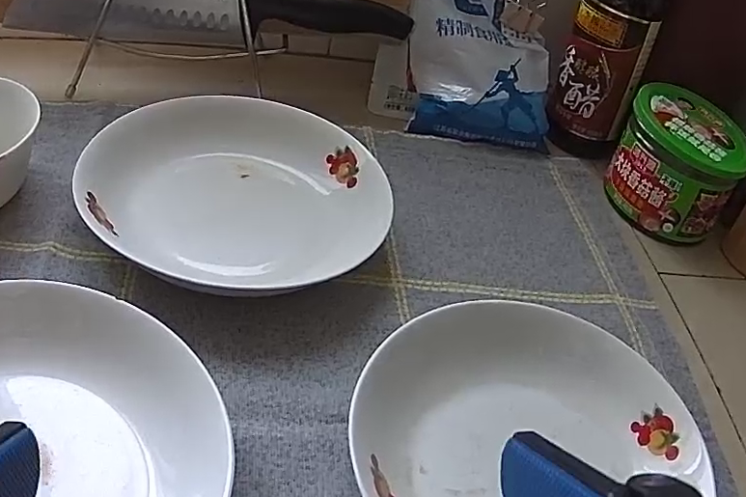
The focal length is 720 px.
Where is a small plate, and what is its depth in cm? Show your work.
Location: (230, 195)
Edges: (72, 182), (393, 208)
Span in pixels = √((393 − 72)² + (208 − 182)²) = 322 px
Actual span ≈ 18.2 cm
Depth = focal length × actual span ÷ span in pixels = 720 × 18.2 ÷ 322 = 40.7 cm
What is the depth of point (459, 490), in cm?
30.3
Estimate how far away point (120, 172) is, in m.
0.427
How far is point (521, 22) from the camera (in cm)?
52.2
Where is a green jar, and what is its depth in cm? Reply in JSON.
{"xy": [680, 160], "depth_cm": 43.5}
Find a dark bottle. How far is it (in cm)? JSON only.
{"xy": [599, 69], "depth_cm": 49.5}
